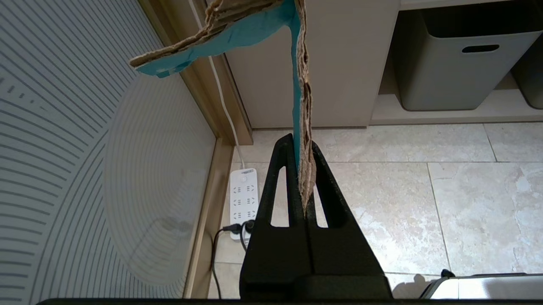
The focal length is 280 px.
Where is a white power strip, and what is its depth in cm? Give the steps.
Location: (244, 183)
Edges: (244, 169), (244, 221)
Size in the image = 221 - 169 = 52 px
True size ~ 16.8 cm
Depth = focal length * true size / size in the image = 280 * 16.8 / 52 = 90.5 cm
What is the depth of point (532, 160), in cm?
79.4
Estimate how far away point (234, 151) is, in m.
0.965
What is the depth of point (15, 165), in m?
0.294
